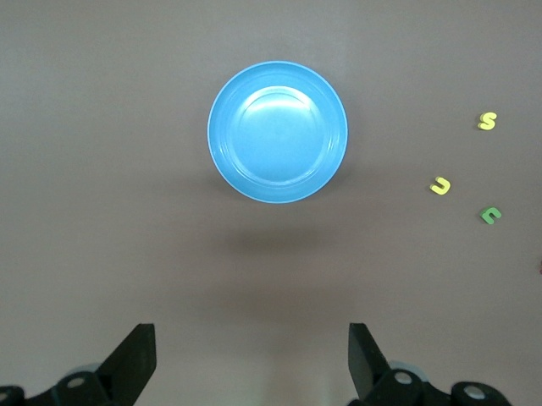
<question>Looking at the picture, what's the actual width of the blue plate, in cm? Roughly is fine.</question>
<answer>about 20 cm</answer>
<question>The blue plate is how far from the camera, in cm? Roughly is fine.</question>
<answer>about 48 cm</answer>
